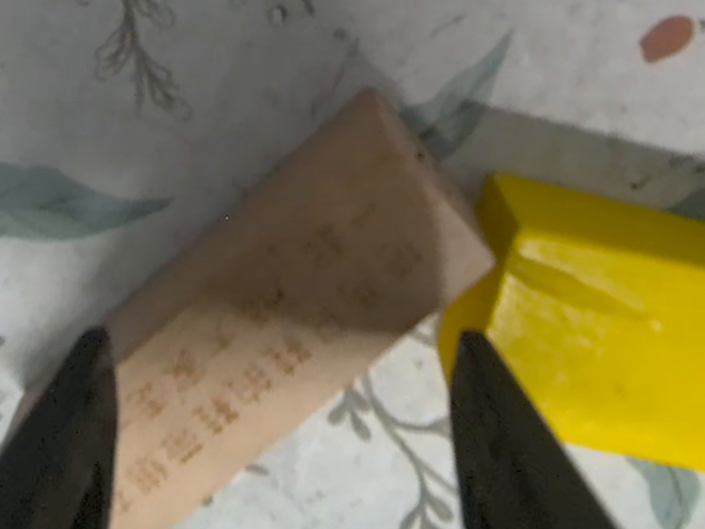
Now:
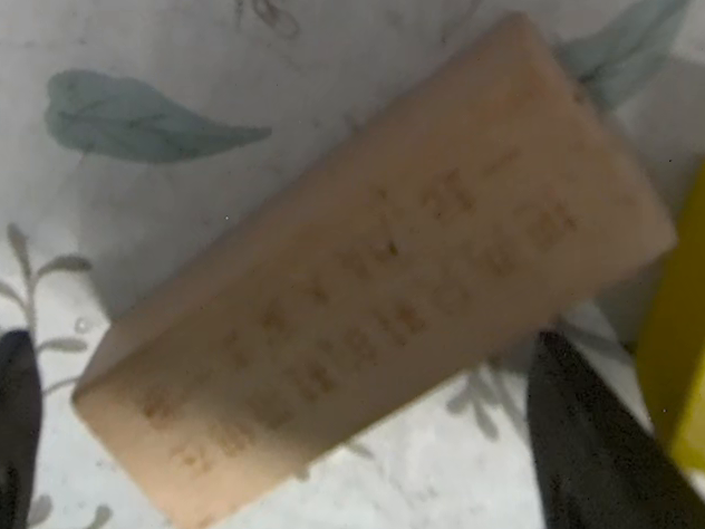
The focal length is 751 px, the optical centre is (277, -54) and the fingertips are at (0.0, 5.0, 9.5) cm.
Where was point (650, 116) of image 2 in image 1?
[476, 157]
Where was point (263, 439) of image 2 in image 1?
[175, 473]
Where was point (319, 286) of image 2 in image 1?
[221, 332]
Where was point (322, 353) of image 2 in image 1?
[226, 389]
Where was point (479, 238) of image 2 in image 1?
[349, 277]
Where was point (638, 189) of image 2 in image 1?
[465, 221]
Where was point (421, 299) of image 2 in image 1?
[305, 333]
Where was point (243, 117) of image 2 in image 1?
[144, 191]
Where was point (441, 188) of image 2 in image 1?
[318, 239]
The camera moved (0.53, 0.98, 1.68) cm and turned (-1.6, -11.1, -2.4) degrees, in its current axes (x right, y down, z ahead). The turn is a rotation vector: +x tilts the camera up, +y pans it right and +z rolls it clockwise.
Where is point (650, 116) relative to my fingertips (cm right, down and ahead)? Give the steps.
Same point in image 1: (476, 157)
Lens distortion: small, but non-square pixels can throw off triangulation
Depth by eye ≈ 8.8 cm
Right of the camera = (x - centre x) × depth / focal length = (650 - 277) × 8.8 / 751 = 4.4 cm
Down from the camera = (y - centre y) × depth / focal length = (116 - (-54)) × 8.8 / 751 = 2.0 cm
From the fingertips = (right, down, depth) - fingertips = (4.4, 2.0, 8.8) - (0.0, 5.0, 9.5) = (4.4, -3.0, -0.7) cm
Between the fingers? no
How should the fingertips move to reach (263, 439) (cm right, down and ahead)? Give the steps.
Same point in image 1: (175, 473)
Lens distortion: small
Without the rotation = (175, 473) rotated by (1.6, 11.1, 2.4) degrees = (301, 436)
Disparity in x = 301 - 263 = 38 px
Pixels from centre = 301 - 277 = 24 px
Depth = (focal length × move right - pixels from centre × move ahead) / disparity = (751 × 0.53 - 24 × 1.68) / 38 = (398.03 - 40.32) / 38 = 357.71 / 38 = 9.4 cm
Right of the camera ≈ -0.2 cm
Down from the camera ≈ 5.8 cm
From the fingertips = (right, down, depth) - fingertips = (-0.2, 5.8, 9.4) - (0.0, 5.0, 9.5) = (-0.2, 0.8, -0.1) cm
Between the fingers? yes
